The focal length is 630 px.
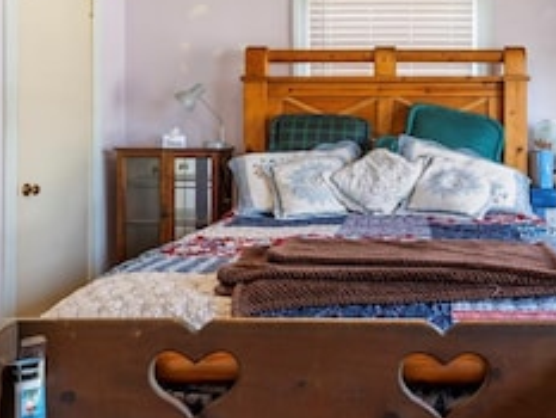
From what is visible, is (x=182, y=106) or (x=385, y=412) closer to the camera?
(x=385, y=412)

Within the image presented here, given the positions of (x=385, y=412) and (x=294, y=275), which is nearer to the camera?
(x=385, y=412)

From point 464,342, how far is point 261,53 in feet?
9.42

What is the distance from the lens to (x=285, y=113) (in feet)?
11.7

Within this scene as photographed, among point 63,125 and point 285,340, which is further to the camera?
point 63,125

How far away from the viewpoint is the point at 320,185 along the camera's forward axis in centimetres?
281

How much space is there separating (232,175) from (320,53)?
872 millimetres

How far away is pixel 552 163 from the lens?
326 centimetres

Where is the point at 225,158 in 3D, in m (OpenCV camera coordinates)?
(-0.26, -0.30, 3.60)

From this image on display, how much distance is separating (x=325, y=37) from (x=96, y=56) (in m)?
1.28

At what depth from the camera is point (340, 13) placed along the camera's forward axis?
363 cm

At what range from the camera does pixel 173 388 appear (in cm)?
115

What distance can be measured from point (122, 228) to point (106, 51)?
1.00 metres

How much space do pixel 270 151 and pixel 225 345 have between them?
2.51 meters

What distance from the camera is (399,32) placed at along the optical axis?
3.58 metres

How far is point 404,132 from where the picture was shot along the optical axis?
3.38 metres

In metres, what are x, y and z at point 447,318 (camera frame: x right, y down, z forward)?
(0.38, 0.24, 1.38)

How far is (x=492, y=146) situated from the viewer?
318 centimetres

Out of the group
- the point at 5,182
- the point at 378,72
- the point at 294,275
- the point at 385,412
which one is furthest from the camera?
the point at 378,72

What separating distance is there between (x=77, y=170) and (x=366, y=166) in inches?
61.9

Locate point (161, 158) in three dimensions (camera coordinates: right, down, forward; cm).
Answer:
(-60, -29, 357)

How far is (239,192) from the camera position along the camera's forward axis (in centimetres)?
308

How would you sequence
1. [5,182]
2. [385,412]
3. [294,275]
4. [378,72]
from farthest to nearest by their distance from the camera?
[378,72] > [5,182] > [294,275] > [385,412]
